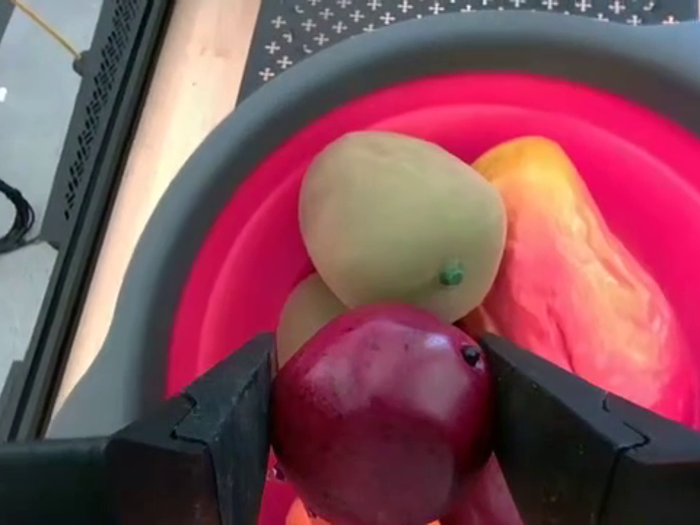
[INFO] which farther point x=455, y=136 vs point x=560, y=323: point x=455, y=136
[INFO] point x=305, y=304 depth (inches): 6.1
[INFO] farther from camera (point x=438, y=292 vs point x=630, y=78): point x=630, y=78
